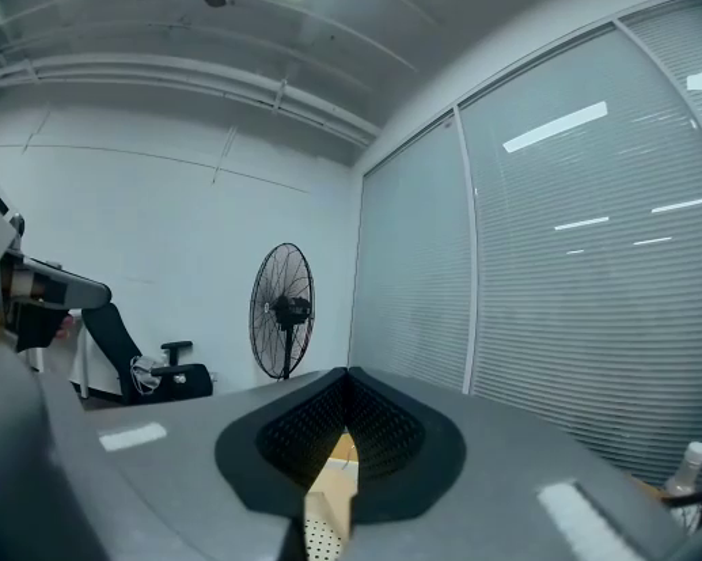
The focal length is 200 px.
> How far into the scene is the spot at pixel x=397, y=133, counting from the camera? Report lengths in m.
1.37
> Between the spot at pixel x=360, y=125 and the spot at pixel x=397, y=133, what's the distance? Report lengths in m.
0.36
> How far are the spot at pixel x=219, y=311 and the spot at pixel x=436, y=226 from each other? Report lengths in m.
1.61
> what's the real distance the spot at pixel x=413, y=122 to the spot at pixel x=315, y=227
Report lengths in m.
1.16
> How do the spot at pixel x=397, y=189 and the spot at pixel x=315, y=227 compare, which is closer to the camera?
spot at pixel x=397, y=189
